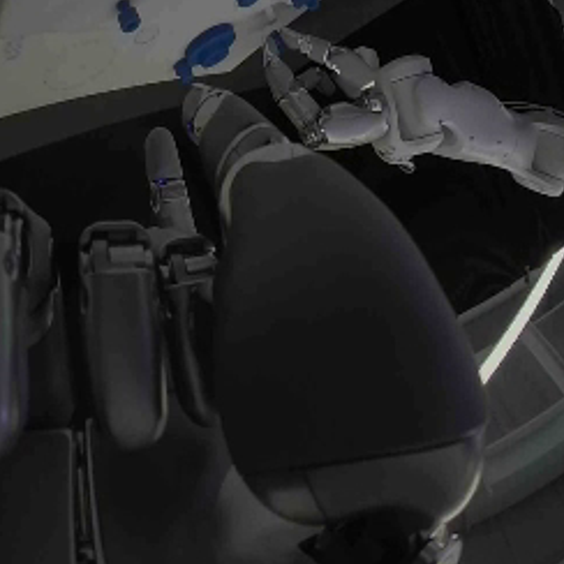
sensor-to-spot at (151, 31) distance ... 205mm.
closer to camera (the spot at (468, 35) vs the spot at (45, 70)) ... The spot at (45, 70).
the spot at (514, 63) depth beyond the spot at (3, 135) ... 848mm.
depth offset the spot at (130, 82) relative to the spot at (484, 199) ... -881mm.
